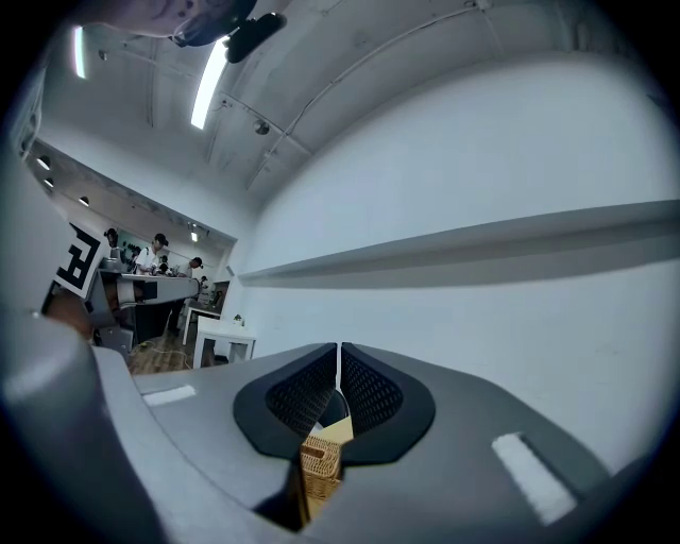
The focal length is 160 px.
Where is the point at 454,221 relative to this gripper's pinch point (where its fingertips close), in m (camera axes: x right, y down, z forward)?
(0.382, -0.199, 0.355)

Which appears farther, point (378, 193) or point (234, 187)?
point (234, 187)

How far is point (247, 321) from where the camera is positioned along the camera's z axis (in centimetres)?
184.4

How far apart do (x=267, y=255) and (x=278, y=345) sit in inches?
36.05

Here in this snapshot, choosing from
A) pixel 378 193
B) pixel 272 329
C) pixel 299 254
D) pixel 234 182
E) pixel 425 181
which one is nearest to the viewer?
pixel 425 181

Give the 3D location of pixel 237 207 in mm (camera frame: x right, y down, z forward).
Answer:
(-1965, -1077, 2582)

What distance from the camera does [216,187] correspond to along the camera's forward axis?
2.28 metres

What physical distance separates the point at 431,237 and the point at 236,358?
2.43m

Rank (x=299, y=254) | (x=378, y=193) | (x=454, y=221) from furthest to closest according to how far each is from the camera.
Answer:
(x=299, y=254) → (x=378, y=193) → (x=454, y=221)

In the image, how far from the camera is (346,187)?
3.221 feet

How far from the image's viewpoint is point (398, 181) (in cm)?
69.1

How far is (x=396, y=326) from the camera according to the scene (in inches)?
25.31

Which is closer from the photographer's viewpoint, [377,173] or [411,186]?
[411,186]

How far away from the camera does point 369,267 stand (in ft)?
2.81

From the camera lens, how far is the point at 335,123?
1441 millimetres

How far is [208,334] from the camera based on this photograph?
1.15m

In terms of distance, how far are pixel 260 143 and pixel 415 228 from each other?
8.546 feet

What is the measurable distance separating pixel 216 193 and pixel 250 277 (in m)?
1.72

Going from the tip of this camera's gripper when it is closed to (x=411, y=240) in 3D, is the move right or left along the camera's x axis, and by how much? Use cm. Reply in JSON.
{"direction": "right", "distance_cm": 27.2}

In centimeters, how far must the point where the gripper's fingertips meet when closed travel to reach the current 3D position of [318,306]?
96.0

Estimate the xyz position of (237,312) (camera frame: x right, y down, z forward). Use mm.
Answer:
(-1654, 755, 2196)

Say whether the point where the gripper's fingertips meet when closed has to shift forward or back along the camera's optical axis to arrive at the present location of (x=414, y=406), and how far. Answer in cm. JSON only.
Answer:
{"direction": "back", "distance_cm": 5.8}

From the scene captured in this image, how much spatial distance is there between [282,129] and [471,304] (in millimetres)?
2426

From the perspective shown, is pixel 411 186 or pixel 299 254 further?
pixel 299 254

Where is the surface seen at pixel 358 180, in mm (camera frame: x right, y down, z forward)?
(102, -532, 926)

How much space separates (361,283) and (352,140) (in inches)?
50.20

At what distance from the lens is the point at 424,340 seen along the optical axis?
545 mm
